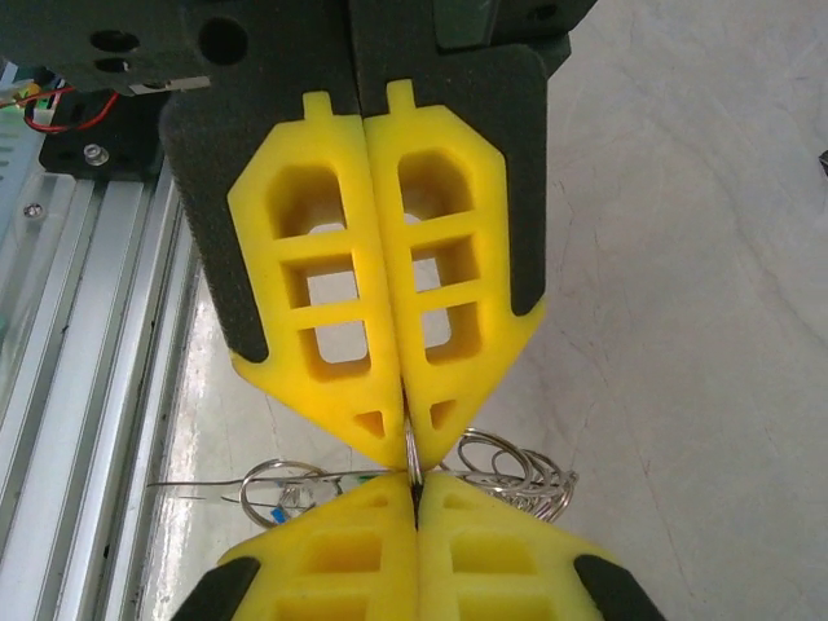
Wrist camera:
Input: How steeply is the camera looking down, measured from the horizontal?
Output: 66 deg.
